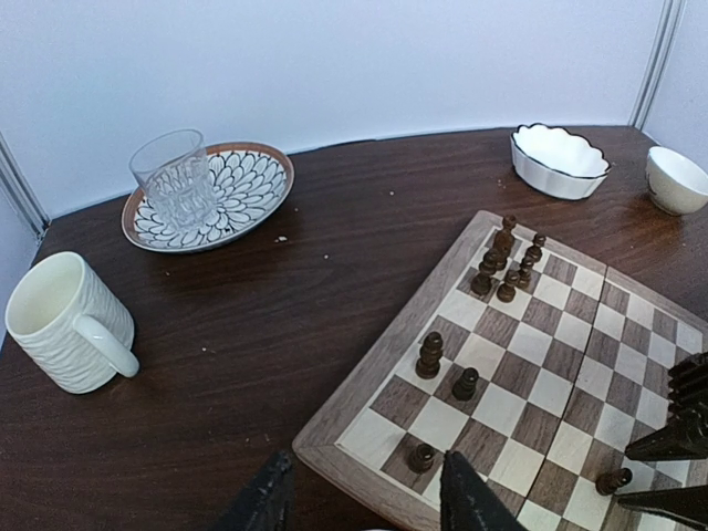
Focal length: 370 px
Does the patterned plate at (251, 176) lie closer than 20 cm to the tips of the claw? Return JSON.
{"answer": false}
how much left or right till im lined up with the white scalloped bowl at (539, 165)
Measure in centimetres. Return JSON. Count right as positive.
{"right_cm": 20}
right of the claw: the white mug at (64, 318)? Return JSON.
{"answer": false}
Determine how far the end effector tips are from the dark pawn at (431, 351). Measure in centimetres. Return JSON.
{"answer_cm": 14}
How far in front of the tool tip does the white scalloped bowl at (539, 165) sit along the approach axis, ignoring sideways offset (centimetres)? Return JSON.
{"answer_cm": 36}
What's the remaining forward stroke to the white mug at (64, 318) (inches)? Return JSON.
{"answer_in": 5}
